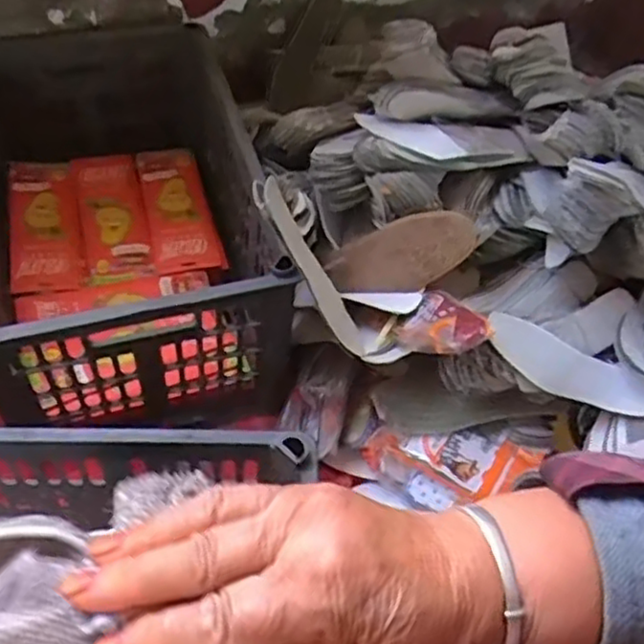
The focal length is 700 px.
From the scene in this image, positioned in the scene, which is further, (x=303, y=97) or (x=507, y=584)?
(x=303, y=97)

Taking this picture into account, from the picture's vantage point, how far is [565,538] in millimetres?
275

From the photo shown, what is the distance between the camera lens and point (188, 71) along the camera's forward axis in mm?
1026

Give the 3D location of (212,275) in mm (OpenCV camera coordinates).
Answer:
(-154, -66, 984)

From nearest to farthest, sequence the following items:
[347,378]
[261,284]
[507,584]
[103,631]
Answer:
[103,631], [507,584], [261,284], [347,378]

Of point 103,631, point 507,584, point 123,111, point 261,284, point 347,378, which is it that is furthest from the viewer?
point 123,111

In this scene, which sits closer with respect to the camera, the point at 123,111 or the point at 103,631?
the point at 103,631

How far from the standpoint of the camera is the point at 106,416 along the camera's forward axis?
835mm

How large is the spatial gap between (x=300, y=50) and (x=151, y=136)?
11.13 inches

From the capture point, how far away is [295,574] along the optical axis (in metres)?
0.227

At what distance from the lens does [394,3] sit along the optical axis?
132.8cm

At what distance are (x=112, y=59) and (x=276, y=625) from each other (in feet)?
3.168

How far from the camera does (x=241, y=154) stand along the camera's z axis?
86.1 cm

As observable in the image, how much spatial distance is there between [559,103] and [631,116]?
8.1 centimetres

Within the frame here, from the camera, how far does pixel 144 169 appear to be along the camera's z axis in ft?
3.593

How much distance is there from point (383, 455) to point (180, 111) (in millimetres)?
607

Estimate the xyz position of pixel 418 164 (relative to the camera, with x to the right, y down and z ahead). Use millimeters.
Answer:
(114, -186, 831)

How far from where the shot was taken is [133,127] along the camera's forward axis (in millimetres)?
1070

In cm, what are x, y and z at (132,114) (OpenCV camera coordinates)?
(-28.8, -31.5, 106.0)

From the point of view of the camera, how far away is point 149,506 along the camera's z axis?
0.277m

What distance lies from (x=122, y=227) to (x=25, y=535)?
0.808m

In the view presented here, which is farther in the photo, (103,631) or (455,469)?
(455,469)
